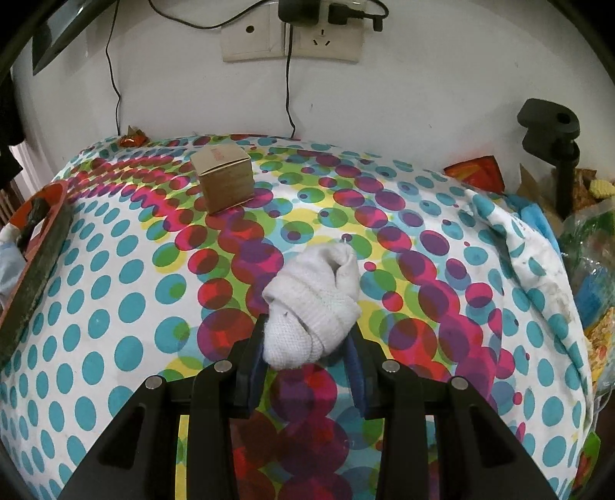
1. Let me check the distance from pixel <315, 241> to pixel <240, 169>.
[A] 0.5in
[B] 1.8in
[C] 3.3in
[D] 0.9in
[C]
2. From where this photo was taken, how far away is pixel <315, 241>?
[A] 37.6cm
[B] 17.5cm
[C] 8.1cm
[B]
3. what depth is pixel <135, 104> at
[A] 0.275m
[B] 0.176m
[A]
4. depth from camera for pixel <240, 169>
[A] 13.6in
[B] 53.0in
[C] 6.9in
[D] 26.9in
[C]
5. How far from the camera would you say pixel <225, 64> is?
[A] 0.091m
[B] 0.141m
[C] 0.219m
[C]
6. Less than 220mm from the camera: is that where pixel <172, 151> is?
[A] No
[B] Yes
[A]
